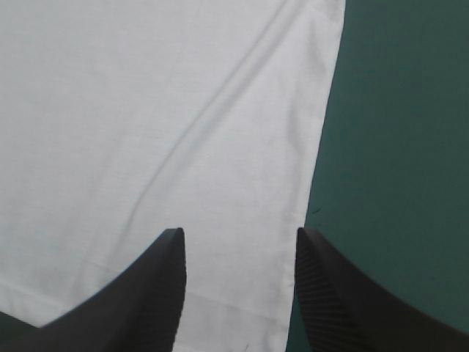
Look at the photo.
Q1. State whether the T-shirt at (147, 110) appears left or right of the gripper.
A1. The answer is left.

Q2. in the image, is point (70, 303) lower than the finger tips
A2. Yes.

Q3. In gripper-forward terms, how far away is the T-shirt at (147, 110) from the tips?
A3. About 8 in along the axis.

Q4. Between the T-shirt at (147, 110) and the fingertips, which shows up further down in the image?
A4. The fingertips are further down in the image.

